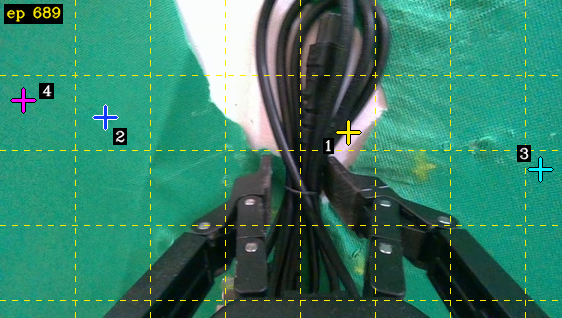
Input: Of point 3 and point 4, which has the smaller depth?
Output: Point 3
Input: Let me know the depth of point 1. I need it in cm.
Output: 16.0 centimeters
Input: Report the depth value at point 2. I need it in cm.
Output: 17.9 centimeters
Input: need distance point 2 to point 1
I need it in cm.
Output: 14.9 centimeters
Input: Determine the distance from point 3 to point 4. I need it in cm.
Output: 30.6 centimeters
